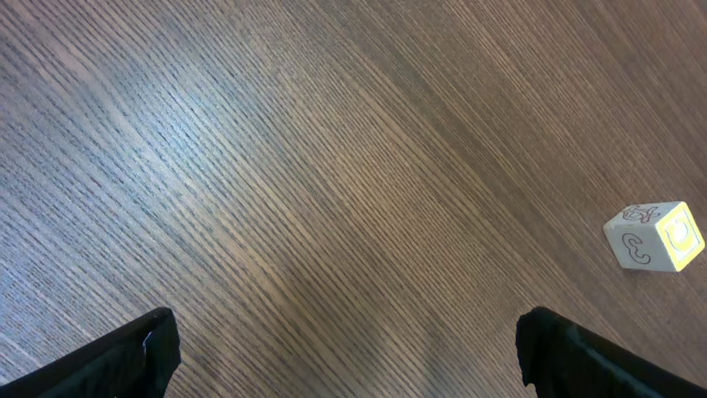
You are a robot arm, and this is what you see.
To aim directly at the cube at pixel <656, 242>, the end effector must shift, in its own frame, down.
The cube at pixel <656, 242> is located 195 mm from the end effector's fingertips.
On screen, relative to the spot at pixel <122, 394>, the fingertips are higher.
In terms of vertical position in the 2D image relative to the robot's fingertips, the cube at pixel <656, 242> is further up.
